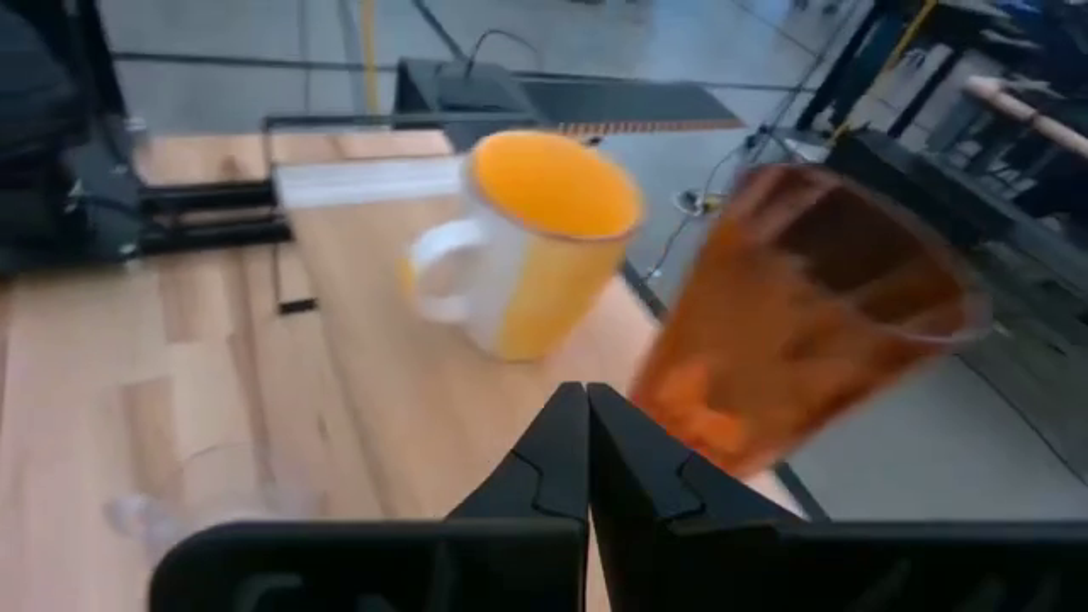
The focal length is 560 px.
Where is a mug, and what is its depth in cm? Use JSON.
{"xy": [553, 201], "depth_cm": 27.8}
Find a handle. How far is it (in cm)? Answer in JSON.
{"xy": [454, 237], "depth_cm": 24.2}
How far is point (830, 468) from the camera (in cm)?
162.8
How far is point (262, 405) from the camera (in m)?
0.409
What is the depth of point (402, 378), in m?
0.285
